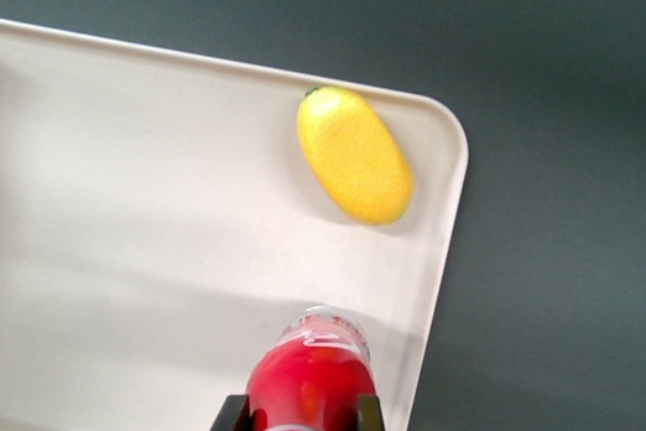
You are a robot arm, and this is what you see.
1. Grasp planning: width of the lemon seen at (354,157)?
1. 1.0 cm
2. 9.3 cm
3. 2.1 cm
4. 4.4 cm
4. 4.4 cm
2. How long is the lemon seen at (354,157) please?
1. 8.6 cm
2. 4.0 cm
1. 8.6 cm
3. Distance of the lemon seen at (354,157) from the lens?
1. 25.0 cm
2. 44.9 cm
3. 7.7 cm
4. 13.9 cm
1. 25.0 cm
